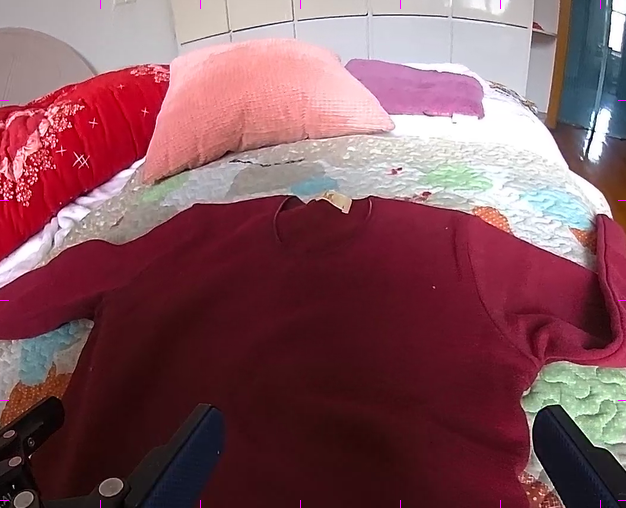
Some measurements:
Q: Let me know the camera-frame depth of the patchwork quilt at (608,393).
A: Approximately 17.4 centimeters.
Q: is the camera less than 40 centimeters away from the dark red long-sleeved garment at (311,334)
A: yes
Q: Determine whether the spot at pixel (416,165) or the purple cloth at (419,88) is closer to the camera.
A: the spot at pixel (416,165)
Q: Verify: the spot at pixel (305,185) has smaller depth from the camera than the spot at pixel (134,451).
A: no
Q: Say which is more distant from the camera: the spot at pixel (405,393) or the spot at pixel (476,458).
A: The spot at pixel (405,393).
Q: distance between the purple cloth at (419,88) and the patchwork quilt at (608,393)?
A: Best guess: 74.5 centimeters.
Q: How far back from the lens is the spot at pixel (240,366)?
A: Approximately 23.9 centimeters.
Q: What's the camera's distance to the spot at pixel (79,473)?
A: About 17.3 centimeters.
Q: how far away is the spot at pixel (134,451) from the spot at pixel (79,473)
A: Somewhere around 4.7 centimeters.
